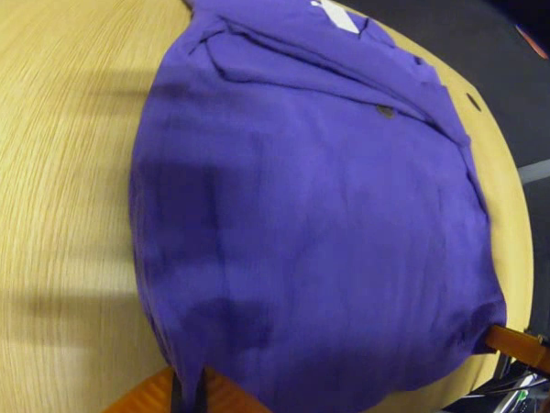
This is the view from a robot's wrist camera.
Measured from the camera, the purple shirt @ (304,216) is 21cm away.
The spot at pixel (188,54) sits 23cm from the camera.
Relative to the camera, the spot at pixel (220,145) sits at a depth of 20cm.
